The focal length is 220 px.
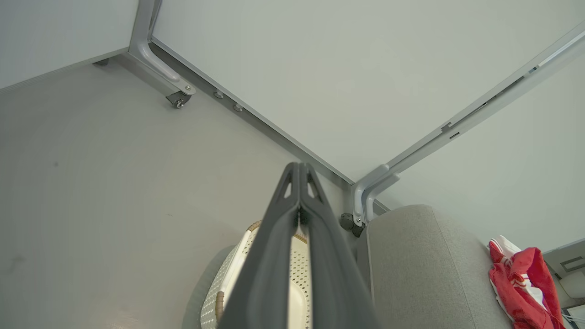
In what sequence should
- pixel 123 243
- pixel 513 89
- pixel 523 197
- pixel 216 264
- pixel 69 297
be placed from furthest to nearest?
pixel 523 197 → pixel 513 89 → pixel 216 264 → pixel 123 243 → pixel 69 297

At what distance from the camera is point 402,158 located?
89.5 centimetres

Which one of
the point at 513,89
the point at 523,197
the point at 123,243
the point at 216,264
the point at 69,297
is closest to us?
the point at 69,297

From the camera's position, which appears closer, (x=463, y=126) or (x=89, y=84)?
(x=89, y=84)

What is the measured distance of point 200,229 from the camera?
1.874 feet

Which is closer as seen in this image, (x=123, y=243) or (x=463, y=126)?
(x=123, y=243)

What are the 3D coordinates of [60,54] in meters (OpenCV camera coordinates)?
(-0.510, -0.263, 0.455)

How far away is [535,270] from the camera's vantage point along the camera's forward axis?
20.99 inches

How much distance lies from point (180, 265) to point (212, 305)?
14.6 centimetres

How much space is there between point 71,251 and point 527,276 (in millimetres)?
1004

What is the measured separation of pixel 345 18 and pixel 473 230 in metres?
1.13

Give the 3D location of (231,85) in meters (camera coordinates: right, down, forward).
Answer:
(-0.225, -0.326, 0.820)

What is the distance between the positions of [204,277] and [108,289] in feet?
0.59

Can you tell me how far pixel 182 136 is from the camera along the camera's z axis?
69.7cm

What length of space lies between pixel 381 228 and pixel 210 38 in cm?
85.6

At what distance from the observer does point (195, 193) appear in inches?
24.37

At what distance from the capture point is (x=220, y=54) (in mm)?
757

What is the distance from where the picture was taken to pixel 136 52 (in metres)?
0.65

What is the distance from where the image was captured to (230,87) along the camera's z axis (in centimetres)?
82.5

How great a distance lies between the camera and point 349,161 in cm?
94.5

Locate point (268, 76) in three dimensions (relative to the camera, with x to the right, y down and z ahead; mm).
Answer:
(-84, -342, 778)

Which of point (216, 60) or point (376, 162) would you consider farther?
point (376, 162)

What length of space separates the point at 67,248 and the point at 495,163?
1296 millimetres
